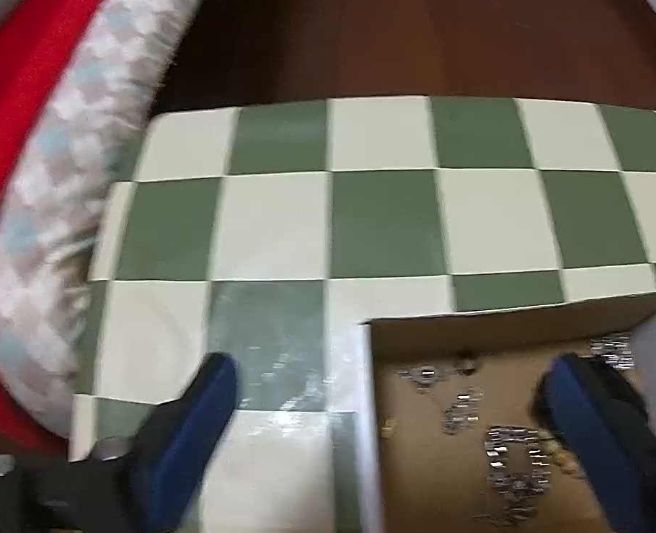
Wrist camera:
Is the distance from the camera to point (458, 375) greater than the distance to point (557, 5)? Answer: no
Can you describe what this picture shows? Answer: A gripper with dark blue pads reaches over a green and white checkered surface, where an open cardboard box holds some shiny jewelry-like pieces, with patterned and red fabric off to the left.
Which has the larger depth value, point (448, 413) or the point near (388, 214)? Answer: point near (388, 214)
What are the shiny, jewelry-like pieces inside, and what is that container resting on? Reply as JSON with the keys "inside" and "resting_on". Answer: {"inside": "open cardboard box", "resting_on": "green and white checkered surface"}
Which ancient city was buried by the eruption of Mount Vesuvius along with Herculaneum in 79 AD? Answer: Pompeii was buried along with Herculaneum.
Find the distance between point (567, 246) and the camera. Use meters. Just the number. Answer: 0.265
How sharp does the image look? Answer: Somewhat soft and grainy
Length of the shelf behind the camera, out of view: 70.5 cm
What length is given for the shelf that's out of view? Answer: The shelf's length is given as 70.5 cm.
